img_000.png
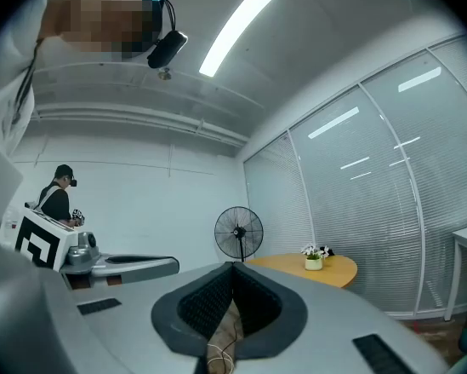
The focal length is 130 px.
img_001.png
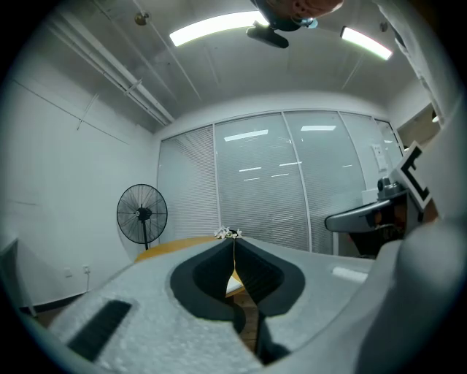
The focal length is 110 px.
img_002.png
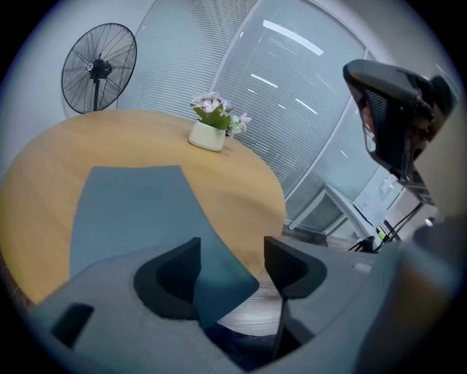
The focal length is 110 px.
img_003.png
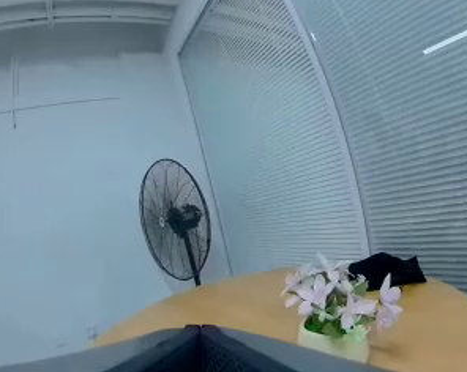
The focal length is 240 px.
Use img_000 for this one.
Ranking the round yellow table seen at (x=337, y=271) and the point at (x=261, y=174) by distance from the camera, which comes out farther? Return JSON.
{"value": "point at (x=261, y=174)"}
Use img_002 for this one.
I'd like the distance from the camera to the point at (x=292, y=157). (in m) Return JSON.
{"value_m": 0.94}
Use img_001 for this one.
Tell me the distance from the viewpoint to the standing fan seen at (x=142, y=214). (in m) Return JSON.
{"value_m": 1.20}
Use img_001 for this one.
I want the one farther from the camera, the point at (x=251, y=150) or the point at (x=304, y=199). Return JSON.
{"value": "point at (x=251, y=150)"}
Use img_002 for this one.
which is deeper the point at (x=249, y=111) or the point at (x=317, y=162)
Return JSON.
{"value": "point at (x=317, y=162)"}
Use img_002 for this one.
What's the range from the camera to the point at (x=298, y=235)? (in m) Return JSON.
{"value_m": 1.35}
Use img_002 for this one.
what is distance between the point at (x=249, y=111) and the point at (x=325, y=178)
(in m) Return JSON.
{"value_m": 1.05}
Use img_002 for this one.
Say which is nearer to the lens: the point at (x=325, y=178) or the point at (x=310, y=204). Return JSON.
{"value": "point at (x=325, y=178)"}
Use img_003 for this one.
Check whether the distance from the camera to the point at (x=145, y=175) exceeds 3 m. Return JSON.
{"value": false}
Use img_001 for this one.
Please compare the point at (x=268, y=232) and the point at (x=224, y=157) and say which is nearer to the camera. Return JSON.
{"value": "point at (x=268, y=232)"}
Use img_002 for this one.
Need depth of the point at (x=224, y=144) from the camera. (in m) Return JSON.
{"value_m": 0.51}
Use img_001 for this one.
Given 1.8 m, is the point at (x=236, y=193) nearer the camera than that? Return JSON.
{"value": true}
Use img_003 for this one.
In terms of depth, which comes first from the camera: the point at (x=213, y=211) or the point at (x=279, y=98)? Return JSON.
{"value": "point at (x=279, y=98)"}
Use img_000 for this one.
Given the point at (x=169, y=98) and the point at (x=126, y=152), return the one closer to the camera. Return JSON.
{"value": "point at (x=126, y=152)"}
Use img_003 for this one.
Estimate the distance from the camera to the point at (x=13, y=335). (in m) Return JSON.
{"value_m": 1.07}
